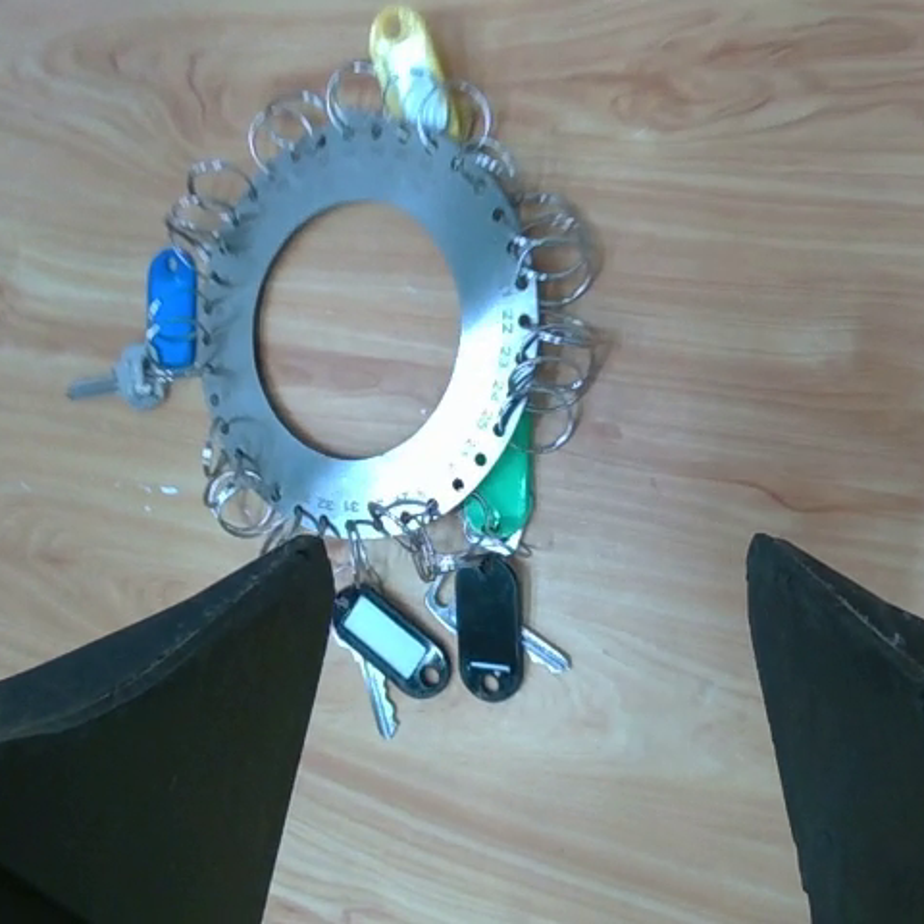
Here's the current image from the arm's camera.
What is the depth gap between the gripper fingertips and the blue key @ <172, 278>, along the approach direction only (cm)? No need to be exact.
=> 17cm
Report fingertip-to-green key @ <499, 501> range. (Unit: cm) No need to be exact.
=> 11cm
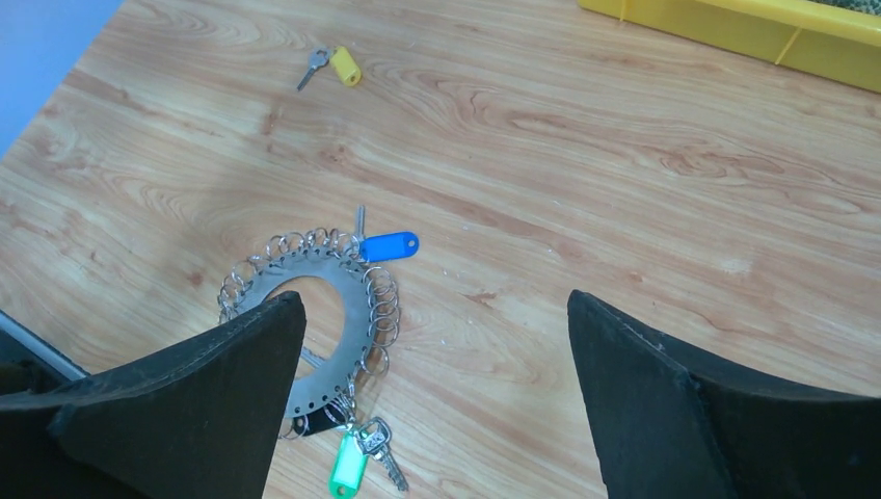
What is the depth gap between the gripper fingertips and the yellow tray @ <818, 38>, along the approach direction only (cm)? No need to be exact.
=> 23cm
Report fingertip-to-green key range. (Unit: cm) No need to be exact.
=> 22cm
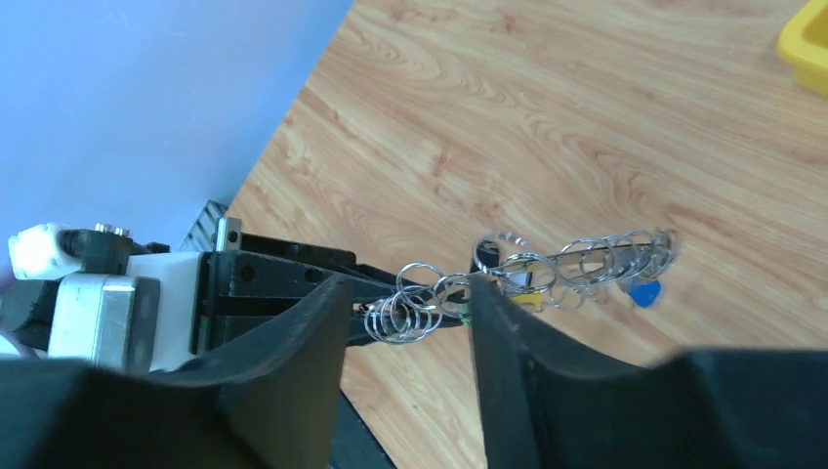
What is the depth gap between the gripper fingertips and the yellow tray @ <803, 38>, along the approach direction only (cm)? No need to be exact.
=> 20cm
